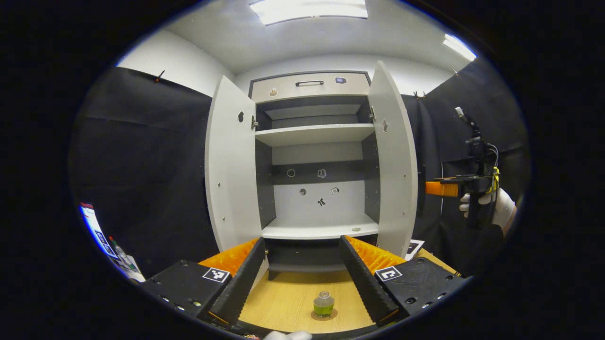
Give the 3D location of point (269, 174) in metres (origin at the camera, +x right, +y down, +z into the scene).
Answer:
(-0.180, 0.010, 0.737)

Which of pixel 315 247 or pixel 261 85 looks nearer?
pixel 261 85

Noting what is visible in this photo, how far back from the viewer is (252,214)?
47.8 cm

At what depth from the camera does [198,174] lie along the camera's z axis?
84.9cm

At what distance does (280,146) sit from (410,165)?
0.63 metres

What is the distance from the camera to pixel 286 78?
0.53 m

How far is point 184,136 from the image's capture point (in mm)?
719

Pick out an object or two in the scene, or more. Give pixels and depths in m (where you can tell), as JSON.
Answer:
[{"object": "coaster", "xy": [333, 314]}, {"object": "cabinet", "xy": [314, 137], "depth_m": 0.642}]

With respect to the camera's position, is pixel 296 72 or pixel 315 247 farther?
pixel 315 247

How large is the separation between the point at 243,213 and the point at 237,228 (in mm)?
62

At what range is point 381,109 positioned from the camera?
408mm

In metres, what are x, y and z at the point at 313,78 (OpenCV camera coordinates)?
(0.032, -0.440, 0.518)

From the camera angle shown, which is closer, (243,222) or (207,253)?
(243,222)

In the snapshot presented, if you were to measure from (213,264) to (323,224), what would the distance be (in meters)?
0.62

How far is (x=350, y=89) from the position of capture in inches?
19.77

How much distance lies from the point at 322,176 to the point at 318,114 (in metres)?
0.37

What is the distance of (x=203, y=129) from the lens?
87.1 cm

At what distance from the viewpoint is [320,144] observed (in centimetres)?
76.3
